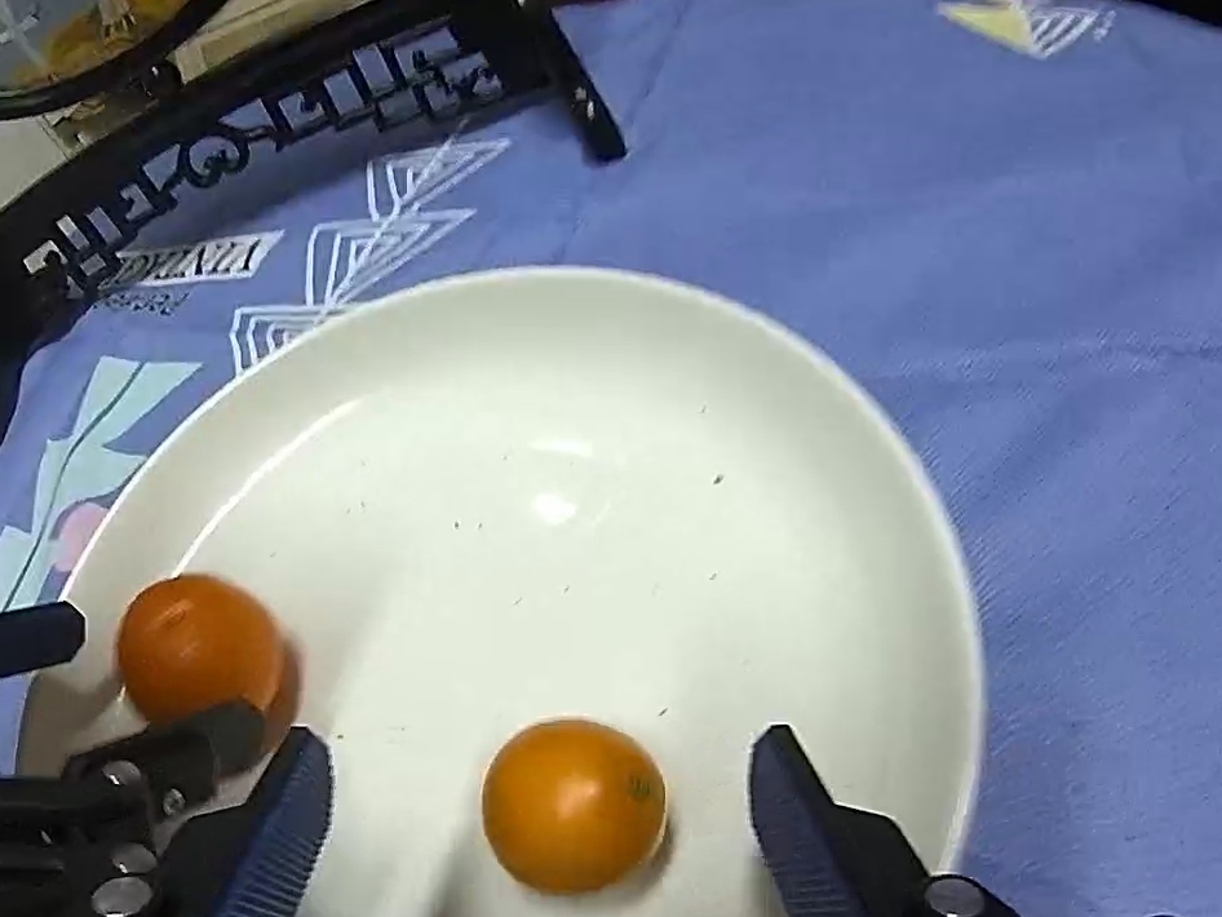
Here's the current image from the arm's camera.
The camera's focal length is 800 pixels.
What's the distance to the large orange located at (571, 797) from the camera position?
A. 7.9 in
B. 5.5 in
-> B
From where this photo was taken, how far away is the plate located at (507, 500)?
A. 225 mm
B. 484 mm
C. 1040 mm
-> A
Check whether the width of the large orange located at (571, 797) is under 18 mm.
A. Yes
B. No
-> B
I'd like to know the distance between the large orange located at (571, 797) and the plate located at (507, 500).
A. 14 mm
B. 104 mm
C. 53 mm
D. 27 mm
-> B
